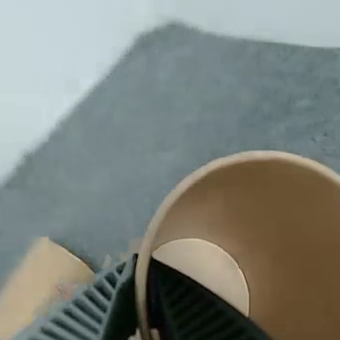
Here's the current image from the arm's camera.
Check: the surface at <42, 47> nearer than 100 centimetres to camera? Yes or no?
Yes

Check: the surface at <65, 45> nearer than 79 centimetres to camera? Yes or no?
Yes

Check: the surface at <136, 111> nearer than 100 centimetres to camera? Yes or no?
Yes

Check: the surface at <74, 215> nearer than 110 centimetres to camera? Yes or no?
Yes

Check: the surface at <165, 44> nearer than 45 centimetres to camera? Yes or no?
No

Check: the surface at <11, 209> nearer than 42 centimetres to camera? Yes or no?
No

